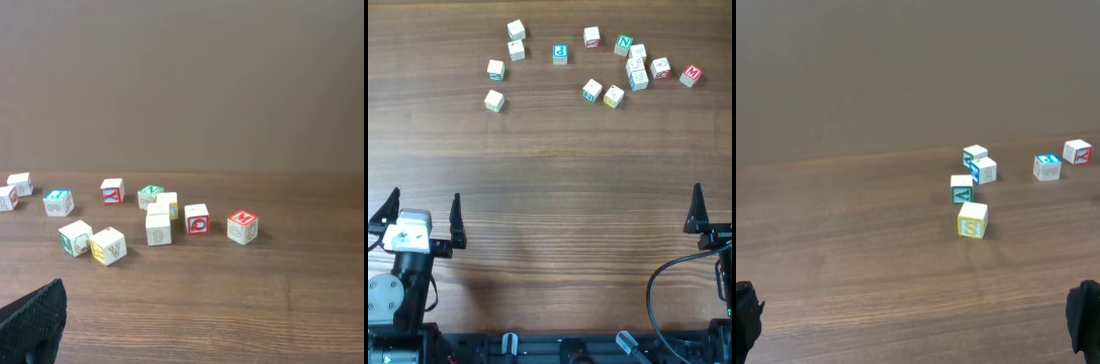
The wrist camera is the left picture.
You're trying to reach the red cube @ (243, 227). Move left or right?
right
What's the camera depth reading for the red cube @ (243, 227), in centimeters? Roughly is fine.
42
